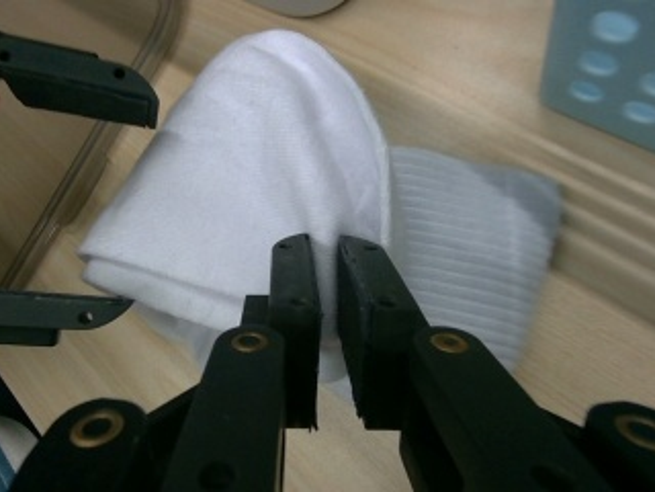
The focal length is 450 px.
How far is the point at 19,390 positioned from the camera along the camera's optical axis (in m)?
0.208

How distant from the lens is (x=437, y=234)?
0.155 meters

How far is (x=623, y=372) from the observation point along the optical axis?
0.457 feet

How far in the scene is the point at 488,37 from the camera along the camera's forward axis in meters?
0.169

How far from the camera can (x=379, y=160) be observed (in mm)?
103

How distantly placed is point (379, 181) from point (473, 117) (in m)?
0.081

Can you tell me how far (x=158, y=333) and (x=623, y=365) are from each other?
0.168 m

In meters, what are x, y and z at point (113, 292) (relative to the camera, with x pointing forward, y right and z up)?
(0.117, -0.059, -0.013)

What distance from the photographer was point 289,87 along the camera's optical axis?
10.5cm

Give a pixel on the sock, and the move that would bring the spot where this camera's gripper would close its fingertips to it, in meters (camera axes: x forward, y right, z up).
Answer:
[263, 195], offset (-0.009, -0.013, 0.018)

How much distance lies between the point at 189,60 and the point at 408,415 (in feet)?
0.654

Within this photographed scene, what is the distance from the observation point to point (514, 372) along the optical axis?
0.147 meters

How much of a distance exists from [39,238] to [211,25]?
14.0 centimetres

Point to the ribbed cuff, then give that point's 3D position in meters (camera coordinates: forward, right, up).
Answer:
(469, 255), at (0.150, 0.046, -0.003)

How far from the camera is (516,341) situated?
0.148m

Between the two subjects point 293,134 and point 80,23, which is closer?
point 293,134

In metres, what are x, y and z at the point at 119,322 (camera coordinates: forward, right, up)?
(0.197, -0.096, -0.035)

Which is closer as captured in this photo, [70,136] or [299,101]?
[299,101]
